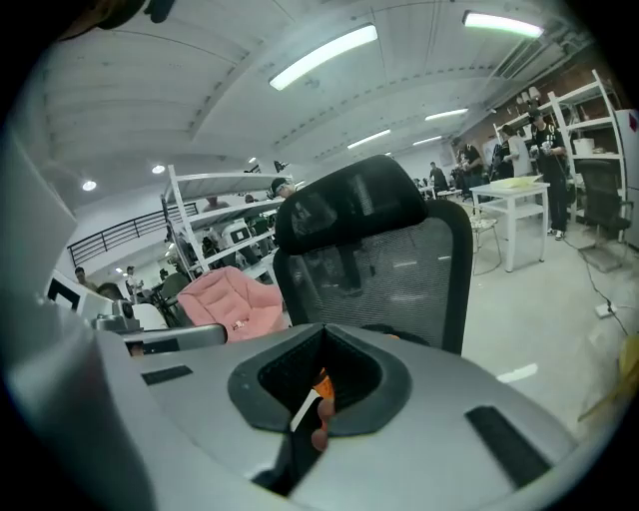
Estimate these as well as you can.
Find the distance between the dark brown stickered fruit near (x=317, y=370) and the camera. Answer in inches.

not in this picture

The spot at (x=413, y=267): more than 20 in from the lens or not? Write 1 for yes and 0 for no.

0

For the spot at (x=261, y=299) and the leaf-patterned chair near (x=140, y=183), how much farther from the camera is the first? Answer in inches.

can't see any leaf-patterned chair

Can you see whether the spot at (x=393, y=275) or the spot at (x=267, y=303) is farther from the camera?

the spot at (x=267, y=303)

